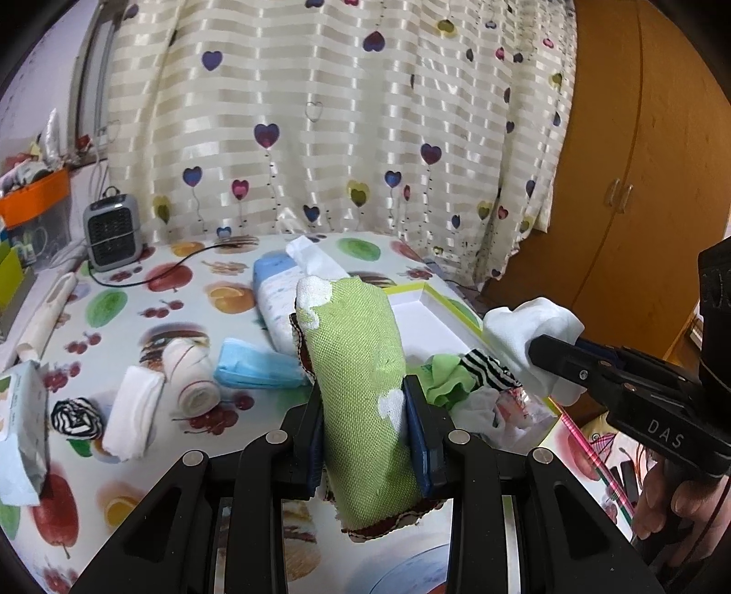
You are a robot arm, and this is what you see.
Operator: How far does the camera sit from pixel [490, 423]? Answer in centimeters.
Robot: 21.3
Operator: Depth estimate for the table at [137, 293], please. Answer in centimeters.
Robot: 33.4
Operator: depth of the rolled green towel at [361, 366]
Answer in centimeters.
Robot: 9.9
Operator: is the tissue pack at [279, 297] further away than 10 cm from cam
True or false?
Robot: True.
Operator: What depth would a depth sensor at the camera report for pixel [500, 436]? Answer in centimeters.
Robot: 20.6
